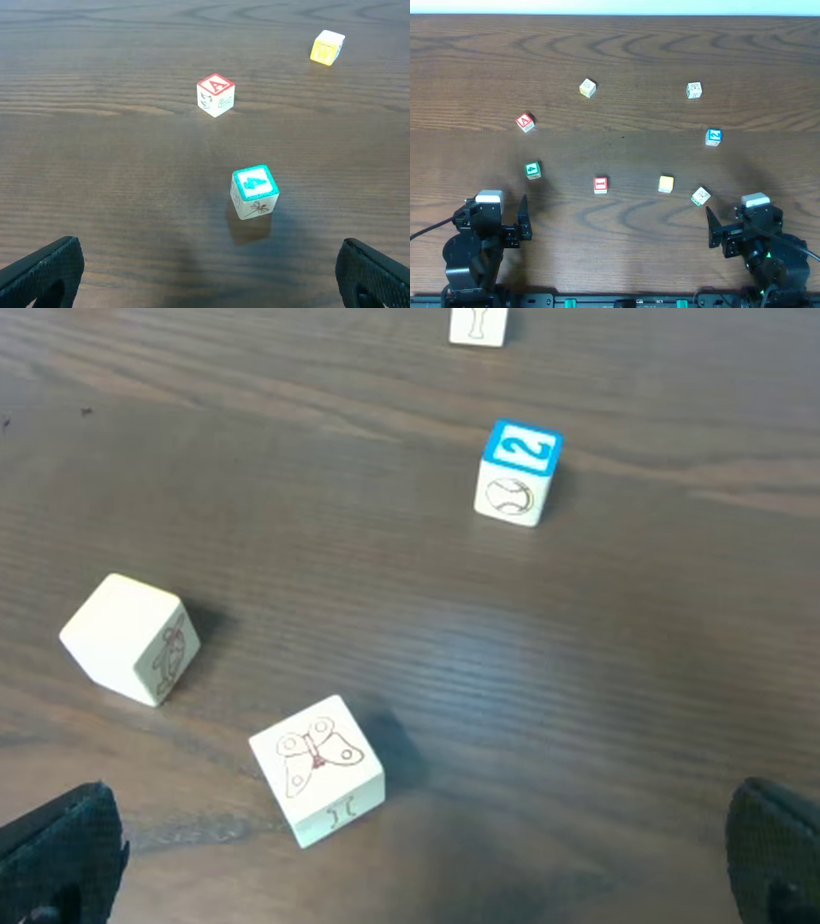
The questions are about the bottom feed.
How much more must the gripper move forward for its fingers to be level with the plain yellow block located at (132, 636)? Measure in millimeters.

106 mm along the approach axis.

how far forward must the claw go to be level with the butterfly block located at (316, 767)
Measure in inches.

2.9 in along the approach axis.

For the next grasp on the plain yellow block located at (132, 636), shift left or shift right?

Pretty sure it's left.

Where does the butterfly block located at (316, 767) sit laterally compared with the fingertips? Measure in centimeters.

From here, 2.9 cm left.

